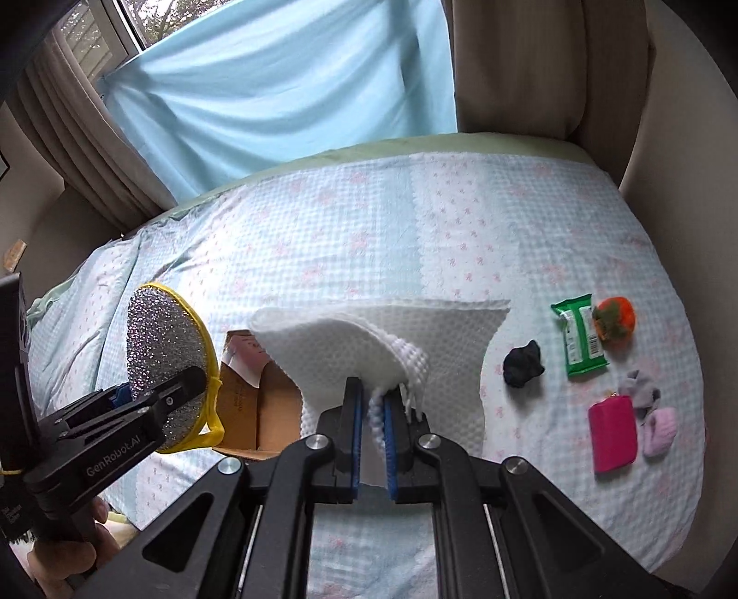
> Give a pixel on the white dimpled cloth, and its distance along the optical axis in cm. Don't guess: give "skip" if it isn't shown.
(x=429, y=337), 12.1 centimeters
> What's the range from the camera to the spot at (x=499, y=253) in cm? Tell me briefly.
42.7 centimeters or so.
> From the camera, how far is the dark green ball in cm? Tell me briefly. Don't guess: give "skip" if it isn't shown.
skip
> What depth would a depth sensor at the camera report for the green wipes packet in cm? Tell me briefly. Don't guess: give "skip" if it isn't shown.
About 30.5 centimeters from the camera.
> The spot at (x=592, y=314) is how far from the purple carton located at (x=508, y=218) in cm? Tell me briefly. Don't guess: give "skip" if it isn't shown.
skip
